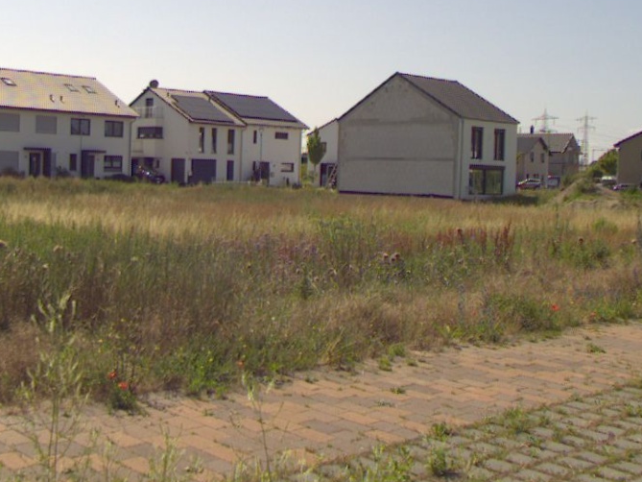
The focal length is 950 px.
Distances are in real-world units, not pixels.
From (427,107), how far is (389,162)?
5.43m

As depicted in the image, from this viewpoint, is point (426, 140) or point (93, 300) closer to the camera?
point (93, 300)

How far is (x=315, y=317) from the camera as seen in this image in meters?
7.61

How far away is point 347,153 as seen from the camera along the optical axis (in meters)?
80.4

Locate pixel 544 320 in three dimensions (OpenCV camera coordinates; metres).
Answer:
(2.02, 0.69, 9.25)

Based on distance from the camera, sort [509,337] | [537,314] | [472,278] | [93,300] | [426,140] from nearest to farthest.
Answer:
1. [93,300]
2. [509,337]
3. [537,314]
4. [472,278]
5. [426,140]

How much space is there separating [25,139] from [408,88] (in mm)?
30475

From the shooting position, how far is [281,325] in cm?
763

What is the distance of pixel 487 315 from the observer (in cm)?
881

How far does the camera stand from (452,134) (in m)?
73.5

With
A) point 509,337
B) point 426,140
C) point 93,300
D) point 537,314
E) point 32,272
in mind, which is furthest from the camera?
point 426,140

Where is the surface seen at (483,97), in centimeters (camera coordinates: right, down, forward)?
(1290, -1133, 7969)

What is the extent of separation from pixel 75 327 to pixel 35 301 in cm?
37

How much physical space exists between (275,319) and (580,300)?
14.1 ft

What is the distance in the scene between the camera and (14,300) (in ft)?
23.7

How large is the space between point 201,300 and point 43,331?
3.94 ft

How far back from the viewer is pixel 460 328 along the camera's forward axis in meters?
8.75

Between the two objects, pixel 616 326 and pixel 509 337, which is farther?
pixel 616 326

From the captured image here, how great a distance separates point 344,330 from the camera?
7.57 metres

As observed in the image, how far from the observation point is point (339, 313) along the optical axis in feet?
25.8

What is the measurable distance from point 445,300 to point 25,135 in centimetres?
6808

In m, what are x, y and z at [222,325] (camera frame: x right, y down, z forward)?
(-0.72, 0.58, 6.86)

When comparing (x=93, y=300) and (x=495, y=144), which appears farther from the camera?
(x=495, y=144)
